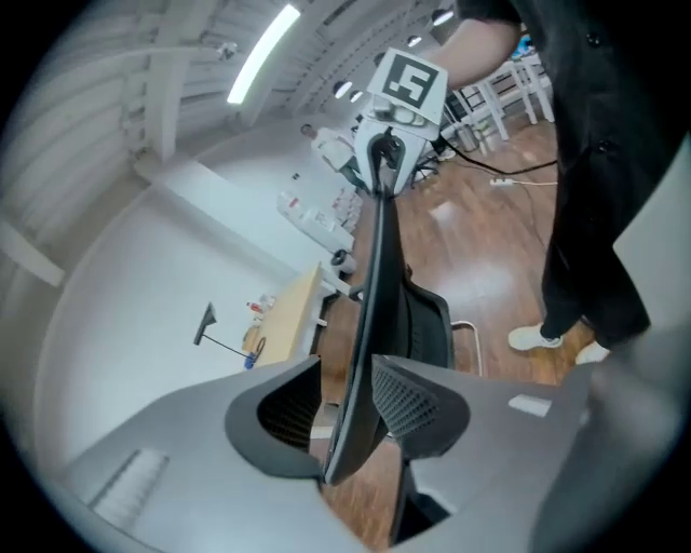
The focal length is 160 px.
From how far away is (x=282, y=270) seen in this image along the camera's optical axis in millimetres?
1860

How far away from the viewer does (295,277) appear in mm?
1933

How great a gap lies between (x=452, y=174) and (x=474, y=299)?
1578 millimetres

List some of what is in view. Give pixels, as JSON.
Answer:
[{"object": "backrest", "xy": [371, 291]}]

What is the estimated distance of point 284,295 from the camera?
1.293 metres

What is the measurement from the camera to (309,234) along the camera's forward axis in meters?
2.389

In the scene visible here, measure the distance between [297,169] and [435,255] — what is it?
3043mm

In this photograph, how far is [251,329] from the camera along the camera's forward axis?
139.4cm

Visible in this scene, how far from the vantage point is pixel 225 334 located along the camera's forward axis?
4.253 ft

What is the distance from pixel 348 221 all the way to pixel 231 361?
271.6 cm

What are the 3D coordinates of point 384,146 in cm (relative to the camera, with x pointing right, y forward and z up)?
(6.2, 20.9, 20.1)

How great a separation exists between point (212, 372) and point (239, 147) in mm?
3166

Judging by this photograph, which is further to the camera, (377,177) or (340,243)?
(340,243)

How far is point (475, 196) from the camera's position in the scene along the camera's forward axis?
1160 millimetres

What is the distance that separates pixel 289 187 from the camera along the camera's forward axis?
2.537m

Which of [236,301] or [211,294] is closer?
[211,294]

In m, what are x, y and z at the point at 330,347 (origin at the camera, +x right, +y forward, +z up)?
(-0.161, 1.752, -0.830)

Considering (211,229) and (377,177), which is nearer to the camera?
(377,177)
